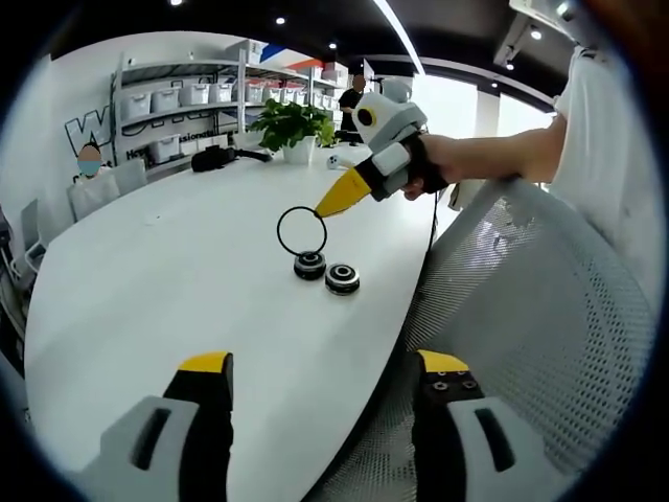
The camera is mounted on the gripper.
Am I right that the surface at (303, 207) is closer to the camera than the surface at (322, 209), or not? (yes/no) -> no
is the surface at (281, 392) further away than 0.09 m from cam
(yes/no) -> yes
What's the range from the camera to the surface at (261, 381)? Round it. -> 0.17 m or so.
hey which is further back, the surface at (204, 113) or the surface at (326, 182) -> The surface at (204, 113), by depth.
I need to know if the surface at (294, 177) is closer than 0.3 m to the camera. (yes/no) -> no
